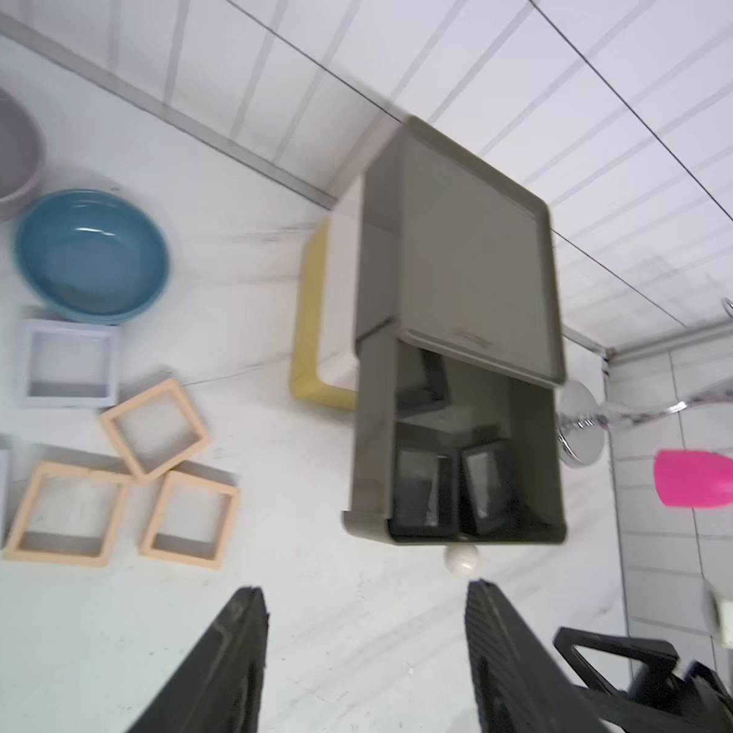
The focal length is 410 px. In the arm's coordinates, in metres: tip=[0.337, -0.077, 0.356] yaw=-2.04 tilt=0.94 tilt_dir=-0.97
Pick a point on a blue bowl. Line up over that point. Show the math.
Blue bowl: pixel (92, 250)
Going straight down, the gripper lands at: (144, 534)
Gap right in the image ≈ -0.080 m
Gap up in the image ≈ 0.239 m
Image right, in the arm's axes = (cos(yaw), sin(yaw)) = (cos(-2.04), sin(-2.04)) = (-0.452, -0.892)
Image up, in the arm's axes = (-sin(yaw), cos(yaw)) = (0.892, -0.452)
Move = gap right × image right + gap up × image up = -0.080 × (-0.452, -0.892) + 0.239 × (0.892, -0.452) = (0.249, -0.037) m
New position = tip + move = (0.337, -0.077) + (0.249, -0.037) = (0.586, -0.114) m
Length of the move = √(0.249² + (-0.037)²) = 0.252 m
Already lined up (within 0.02 m)? 0.252 ≥ 0.02, so no
